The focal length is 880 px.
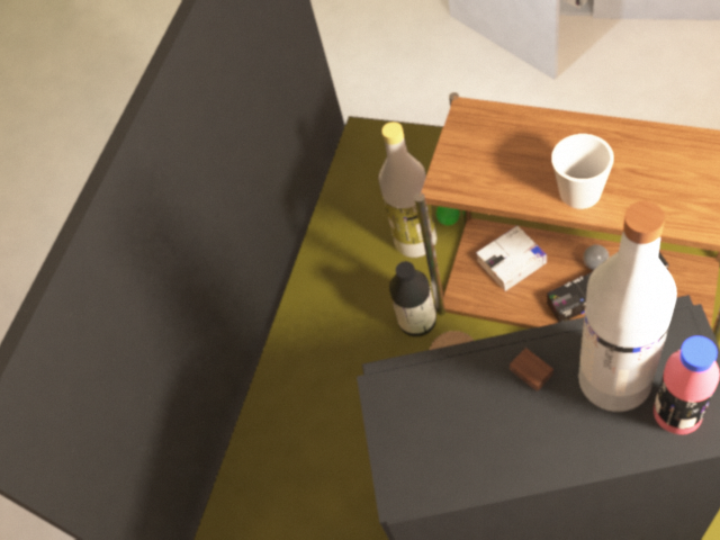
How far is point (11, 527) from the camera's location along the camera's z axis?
2080 mm

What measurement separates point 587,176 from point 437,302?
37.4cm

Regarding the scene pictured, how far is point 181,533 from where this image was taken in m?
1.36

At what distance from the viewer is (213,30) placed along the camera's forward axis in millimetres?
1218

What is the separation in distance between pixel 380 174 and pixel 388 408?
555 mm

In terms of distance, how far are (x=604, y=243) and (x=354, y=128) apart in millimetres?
548

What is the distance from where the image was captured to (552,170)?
1200 mm

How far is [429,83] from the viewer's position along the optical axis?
8.489 ft

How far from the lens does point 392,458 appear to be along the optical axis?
923 millimetres

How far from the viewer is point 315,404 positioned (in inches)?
56.81

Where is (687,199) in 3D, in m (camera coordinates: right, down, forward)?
(0.430, -0.092, 1.139)

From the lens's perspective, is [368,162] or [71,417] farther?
[368,162]

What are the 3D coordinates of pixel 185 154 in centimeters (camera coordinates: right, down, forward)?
(-23.6, -15.6, 119.5)

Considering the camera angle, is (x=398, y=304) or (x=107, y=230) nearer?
(x=107, y=230)

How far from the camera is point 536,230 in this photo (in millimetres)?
1529

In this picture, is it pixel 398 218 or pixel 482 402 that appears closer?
pixel 482 402

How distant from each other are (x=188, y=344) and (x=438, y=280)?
15.72 inches
